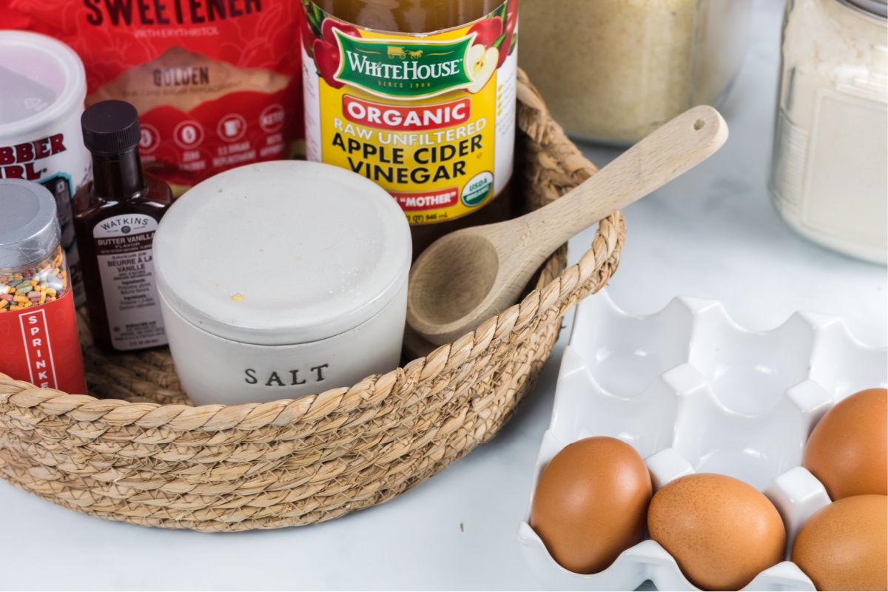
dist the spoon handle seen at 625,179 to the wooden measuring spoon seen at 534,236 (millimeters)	48
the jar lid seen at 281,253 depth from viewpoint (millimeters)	562
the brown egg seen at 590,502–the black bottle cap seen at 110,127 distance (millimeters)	236
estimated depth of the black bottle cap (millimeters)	568
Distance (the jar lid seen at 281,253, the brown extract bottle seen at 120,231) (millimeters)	85
